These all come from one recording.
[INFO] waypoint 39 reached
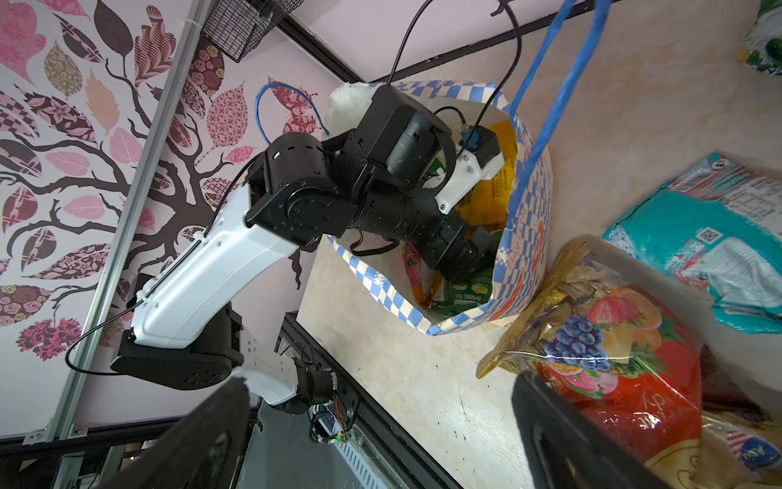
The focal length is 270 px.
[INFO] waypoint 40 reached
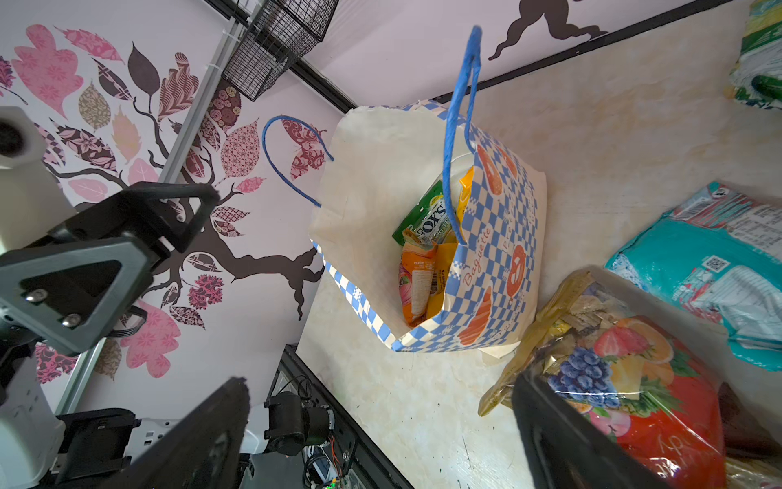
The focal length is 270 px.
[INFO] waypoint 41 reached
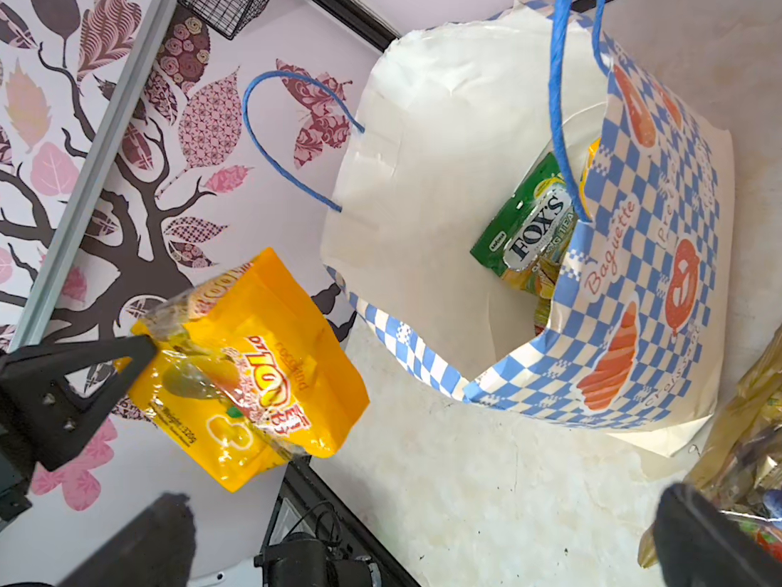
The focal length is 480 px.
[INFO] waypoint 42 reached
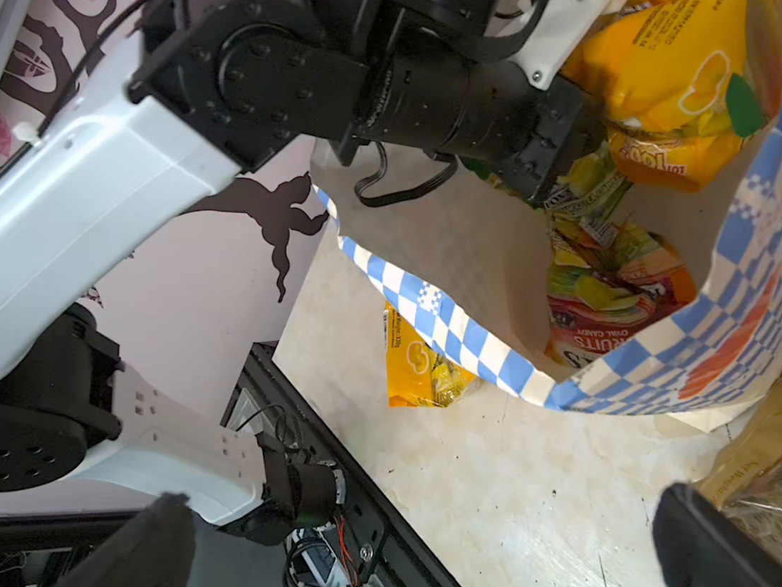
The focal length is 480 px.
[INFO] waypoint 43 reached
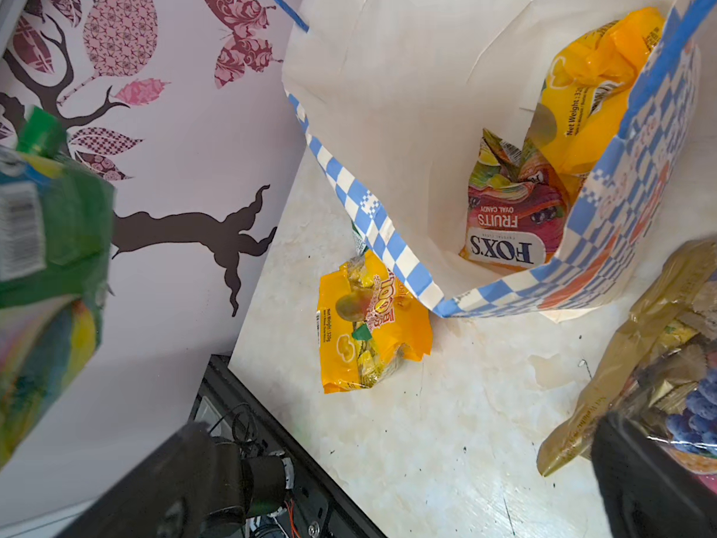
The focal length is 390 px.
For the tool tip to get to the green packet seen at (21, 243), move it sixteen centimetres left, zero centimetres up and eight centimetres forward.
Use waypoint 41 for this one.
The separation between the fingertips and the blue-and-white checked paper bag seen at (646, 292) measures twenty-one centimetres.
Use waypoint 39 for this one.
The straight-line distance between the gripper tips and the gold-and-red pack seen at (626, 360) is twenty-seven centimetres.
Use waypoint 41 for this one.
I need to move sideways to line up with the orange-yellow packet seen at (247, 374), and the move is twelve centimetres left.
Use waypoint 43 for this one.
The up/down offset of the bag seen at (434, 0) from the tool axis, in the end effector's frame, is nine centimetres up.
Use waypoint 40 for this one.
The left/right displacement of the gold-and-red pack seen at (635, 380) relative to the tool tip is twenty-one centimetres right.
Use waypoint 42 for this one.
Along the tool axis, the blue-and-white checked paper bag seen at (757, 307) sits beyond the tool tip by eight centimetres.
